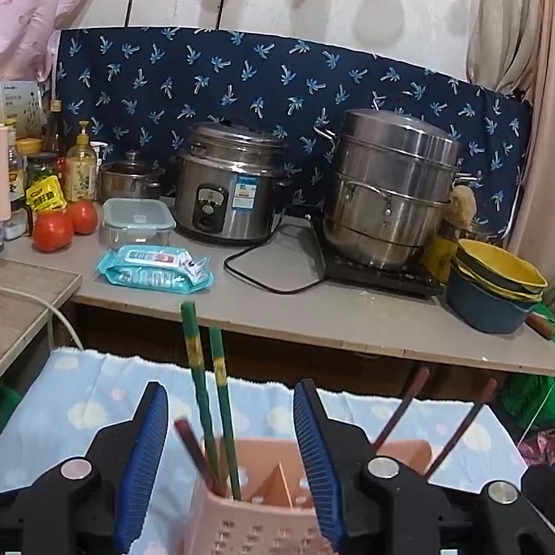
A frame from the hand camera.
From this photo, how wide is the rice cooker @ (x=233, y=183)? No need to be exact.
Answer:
Around 26 cm.
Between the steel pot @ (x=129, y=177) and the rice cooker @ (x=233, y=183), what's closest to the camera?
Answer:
The rice cooker.
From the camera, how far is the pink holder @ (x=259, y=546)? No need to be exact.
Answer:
Around 24 cm.
